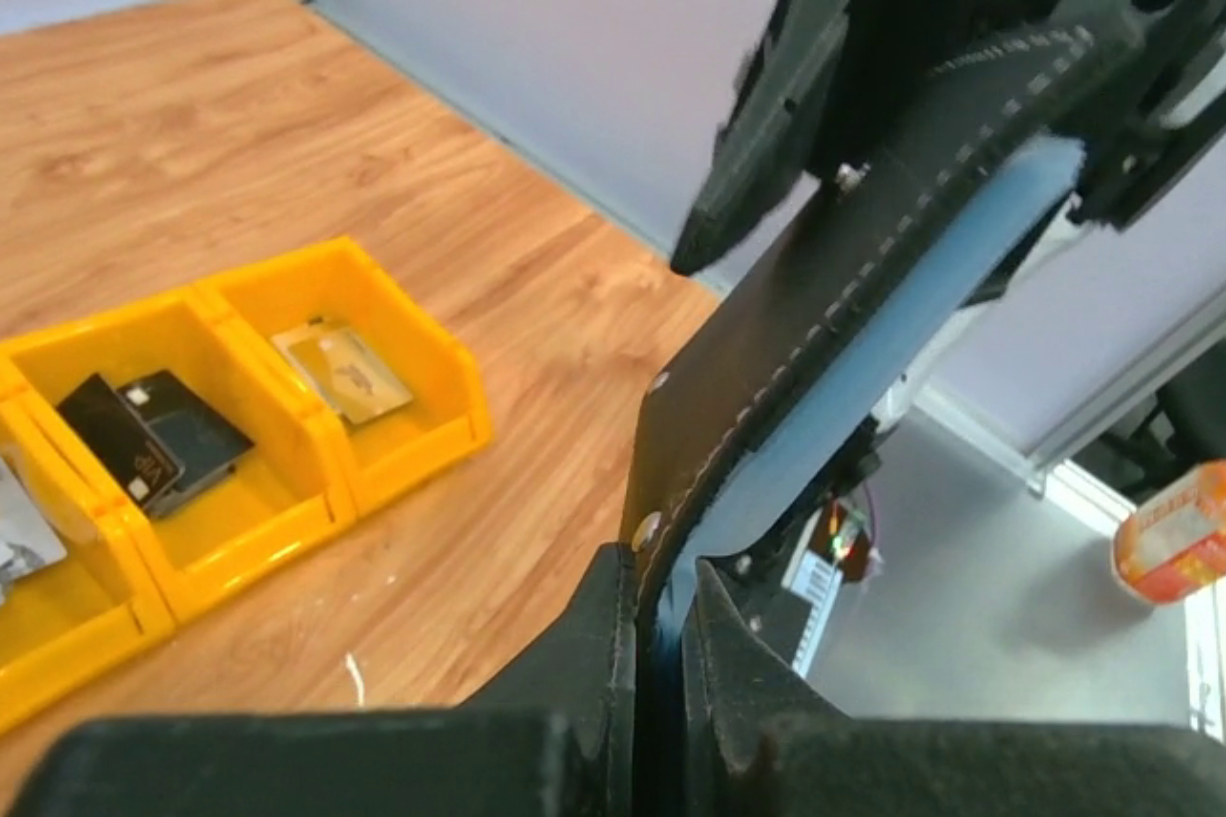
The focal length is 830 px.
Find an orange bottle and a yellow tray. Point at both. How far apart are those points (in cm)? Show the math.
Orange bottle: pixel (1209, 523), depth ~ 78.0 cm
Yellow tray: pixel (319, 281), depth ~ 60.2 cm
Gap in the image plane ~ 79.6 cm
Depth gap = 78.0 - 60.2 = 17.8 cm
Distance = sqrt(gap in the image plane**2 + depth gap**2) = sqrt(79.6**2 + 17.8**2) = 81.6 cm
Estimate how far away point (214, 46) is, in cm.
78.7
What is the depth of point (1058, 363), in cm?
86.4
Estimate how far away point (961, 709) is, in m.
0.682
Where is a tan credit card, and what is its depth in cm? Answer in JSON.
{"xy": [325, 348], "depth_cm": 61.7}
